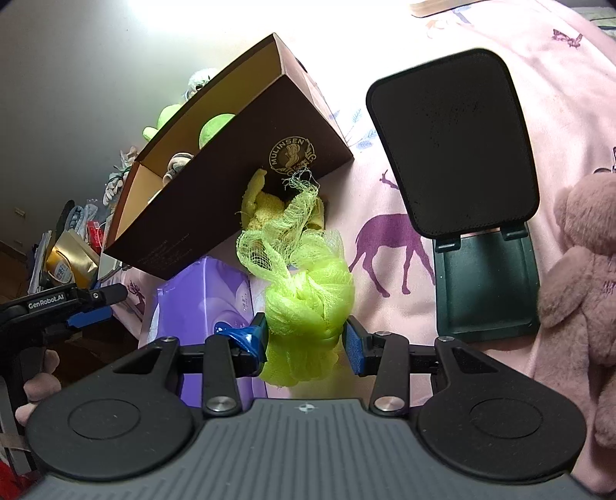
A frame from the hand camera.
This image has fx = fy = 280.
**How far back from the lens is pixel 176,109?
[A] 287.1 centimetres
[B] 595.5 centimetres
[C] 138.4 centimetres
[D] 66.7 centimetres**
[D]

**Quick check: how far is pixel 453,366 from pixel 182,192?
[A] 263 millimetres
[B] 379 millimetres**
[A]

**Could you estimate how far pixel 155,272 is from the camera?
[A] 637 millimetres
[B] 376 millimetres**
[B]

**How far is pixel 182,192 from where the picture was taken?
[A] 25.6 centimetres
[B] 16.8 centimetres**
[A]

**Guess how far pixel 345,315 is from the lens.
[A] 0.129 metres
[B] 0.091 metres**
[A]

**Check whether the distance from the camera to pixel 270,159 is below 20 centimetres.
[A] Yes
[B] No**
[B]

